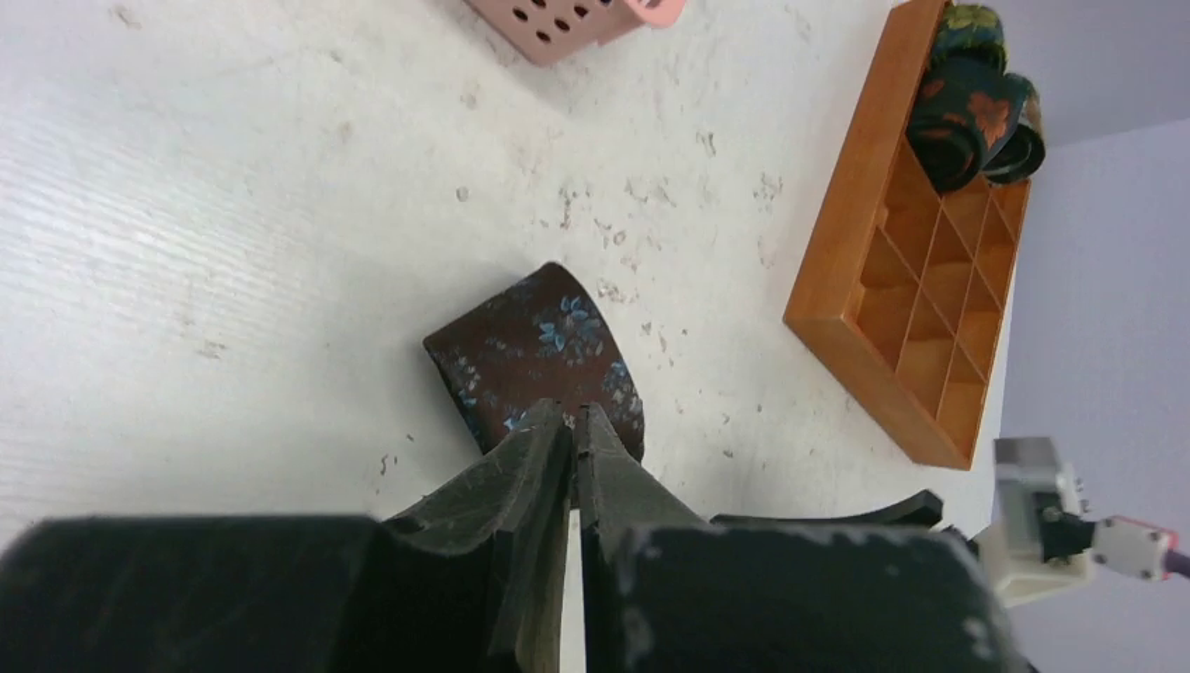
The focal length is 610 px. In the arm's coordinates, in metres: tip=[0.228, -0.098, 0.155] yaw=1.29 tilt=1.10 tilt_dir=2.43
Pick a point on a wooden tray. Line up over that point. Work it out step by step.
Wooden tray: at (894, 311)
Where the gripper would land: (368, 395)
Gap right in the image ≈ 0.407 m
Gap up in the image ≈ 0.062 m
Image right, in the arm's axes = (cos(yaw), sin(yaw)) = (cos(1.29), sin(1.29)) = (0.277, 0.961)
Image up, in the arm's axes = (-sin(yaw), cos(yaw)) = (-0.961, 0.277)
Move = gap right · image right + gap up · image up = 0.407 · (0.277, 0.961) + 0.062 · (-0.961, 0.277) = (0.053, 0.408) m
Goal = tip + move = (0.228, -0.098) + (0.053, 0.408) = (0.281, 0.310) m
Length of the move = √(0.053² + 0.408²) = 0.411 m
Already lined up (within 0.02 m)? 0.411 ≥ 0.02, so no
